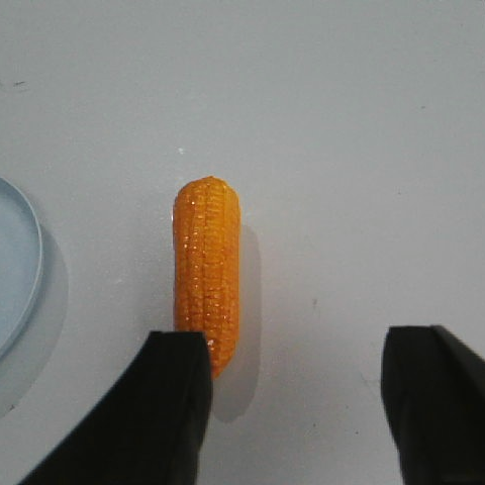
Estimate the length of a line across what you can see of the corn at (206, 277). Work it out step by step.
True size ≈ 3.8 cm
Edges: (175, 277), (237, 277)
Size in the image = 237 - 175 = 62 px
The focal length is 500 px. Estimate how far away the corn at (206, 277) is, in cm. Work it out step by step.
Distance from the camera = focal length * true size / size in the image = 500 * 3.8 / 62 = 30.6 cm
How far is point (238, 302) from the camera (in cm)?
31.3
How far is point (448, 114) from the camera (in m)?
0.399
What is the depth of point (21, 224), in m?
0.373
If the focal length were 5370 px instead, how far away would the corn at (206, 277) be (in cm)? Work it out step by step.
Distance from the camera = focal length * true size / size in the image = 5370 * 3.8 / 62 = 329.1 cm
